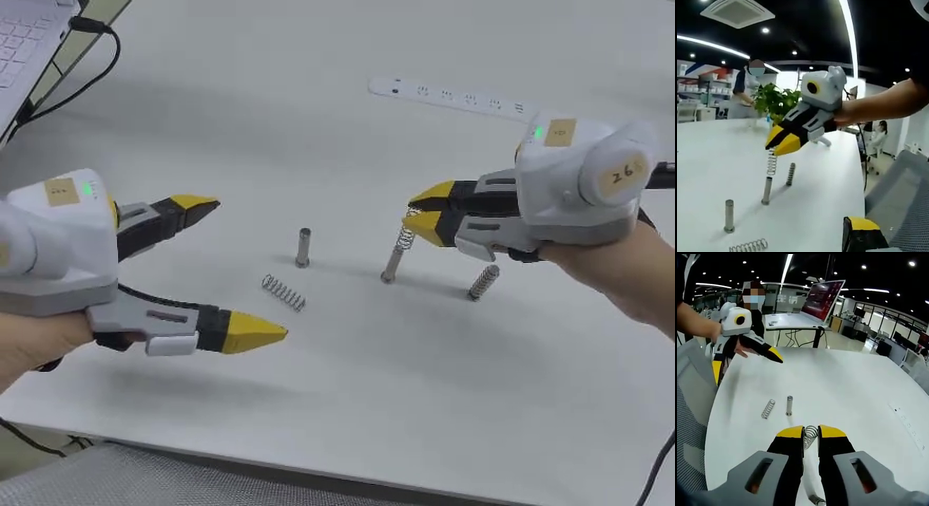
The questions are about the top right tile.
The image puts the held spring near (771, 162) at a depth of 24.4 cm.
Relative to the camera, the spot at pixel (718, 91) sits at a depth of 475.4 cm.
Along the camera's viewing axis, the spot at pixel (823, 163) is 56.4 cm out.
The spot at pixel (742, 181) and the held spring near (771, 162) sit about 12.9 cm from each other.
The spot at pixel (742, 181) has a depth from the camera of 31.3 cm.
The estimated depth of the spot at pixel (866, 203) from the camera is 35.6 cm.
